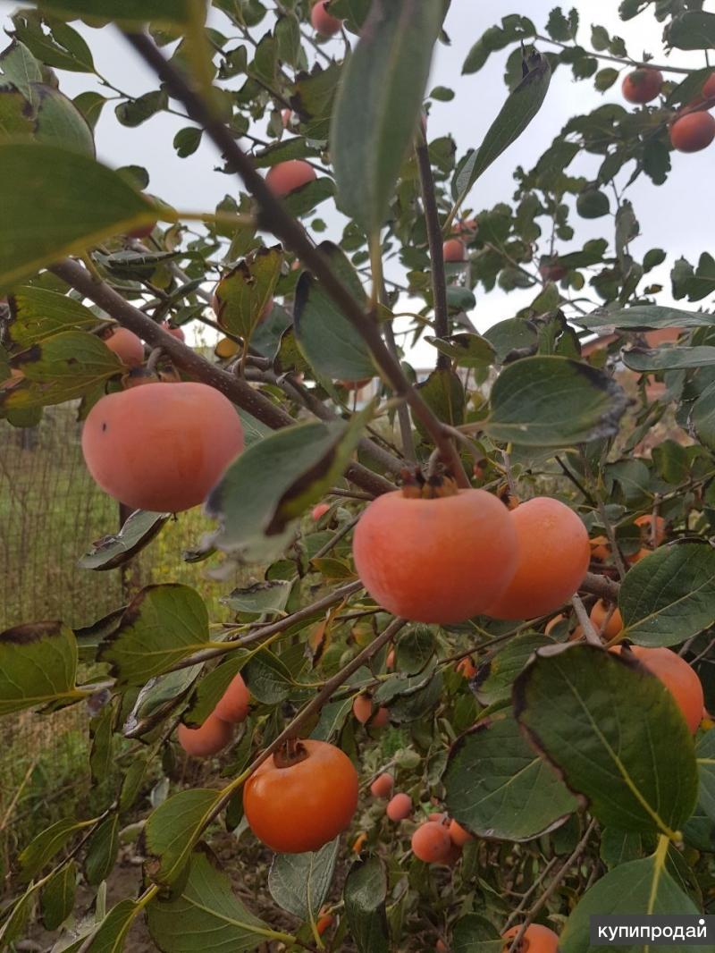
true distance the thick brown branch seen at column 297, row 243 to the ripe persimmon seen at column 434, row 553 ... 14 centimetres.
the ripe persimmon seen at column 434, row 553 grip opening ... 7 centimetres.
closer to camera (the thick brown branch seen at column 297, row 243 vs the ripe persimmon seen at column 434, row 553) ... The thick brown branch.
